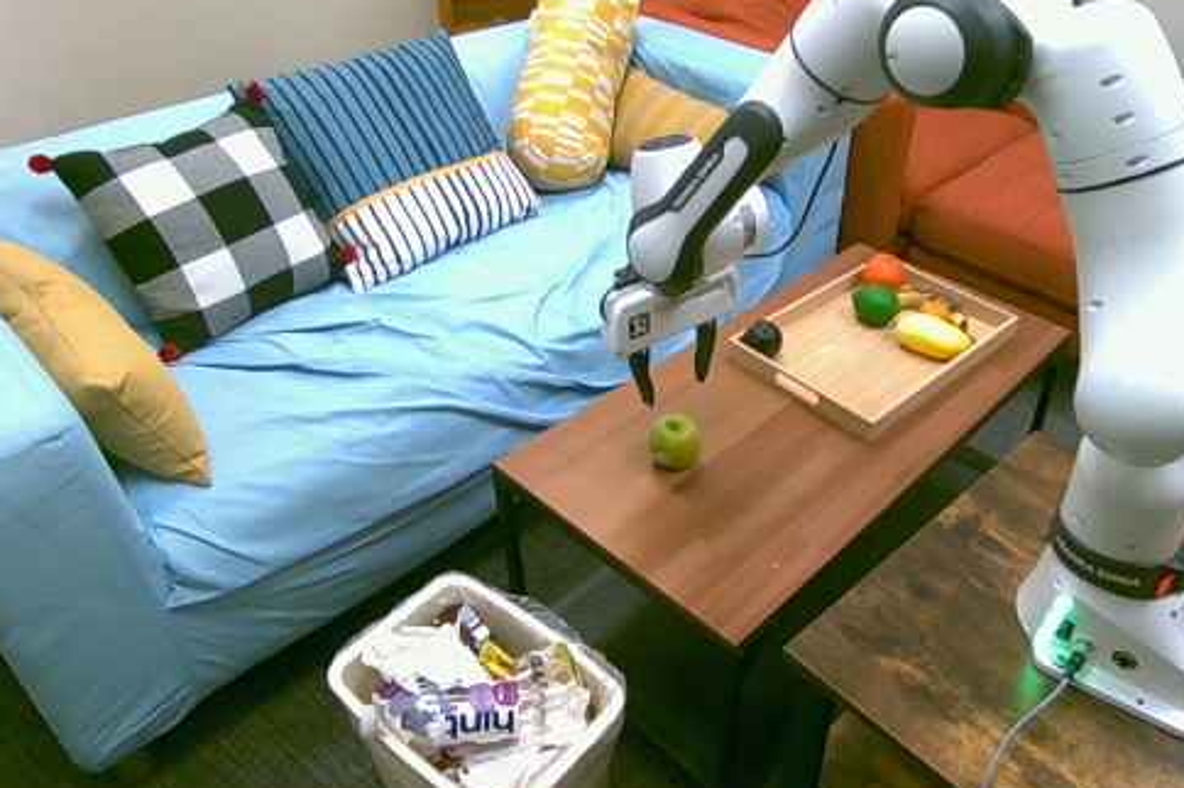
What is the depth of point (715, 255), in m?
1.060
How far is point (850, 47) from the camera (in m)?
0.859
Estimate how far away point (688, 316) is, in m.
1.252
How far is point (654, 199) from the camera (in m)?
1.131
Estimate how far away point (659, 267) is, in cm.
103.9
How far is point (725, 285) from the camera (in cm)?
127.0
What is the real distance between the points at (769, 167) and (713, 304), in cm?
34.7
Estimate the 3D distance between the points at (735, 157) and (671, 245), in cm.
12.6
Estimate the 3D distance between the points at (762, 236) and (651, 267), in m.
0.150
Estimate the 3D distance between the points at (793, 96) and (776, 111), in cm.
2.1
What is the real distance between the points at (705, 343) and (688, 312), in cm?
7.0
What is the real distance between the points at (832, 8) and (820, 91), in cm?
7.5
